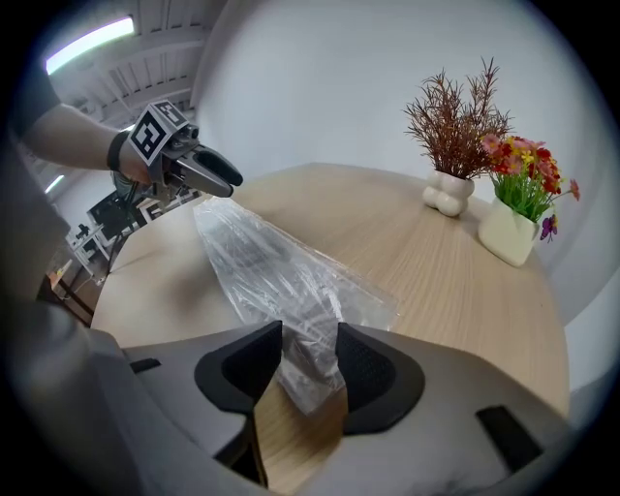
> What distance is the point at (343,310) from the camera at?
approximately 11.8 centimetres
> Could you tell me how far apart the bag at (262,257) and the point at (290,170) really are?
approximately 66.6 centimetres
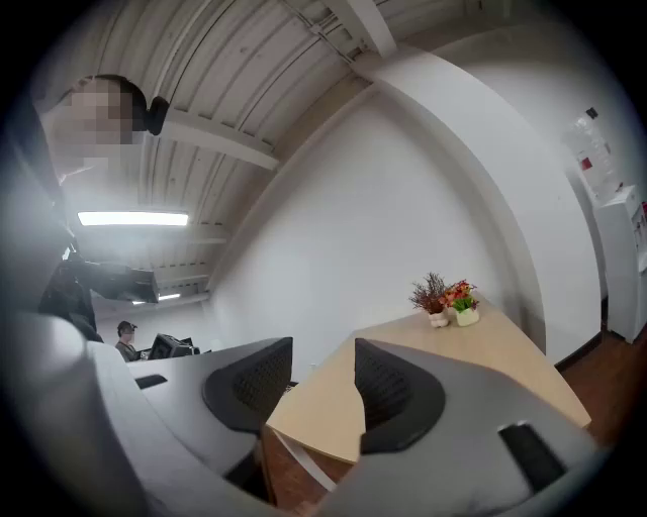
> What distance is the point at (318,139) from the camera at?
approximately 141.0 centimetres
> Could you tell me how far apart the point at (434,306) and the point at (271,368) really are?
approximately 81.9 centimetres
